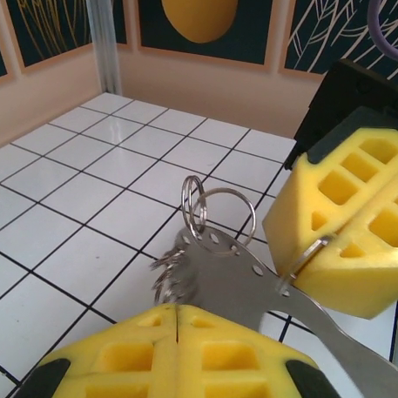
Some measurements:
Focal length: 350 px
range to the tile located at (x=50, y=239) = 48.1 cm
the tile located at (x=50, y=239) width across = 9.0 cm
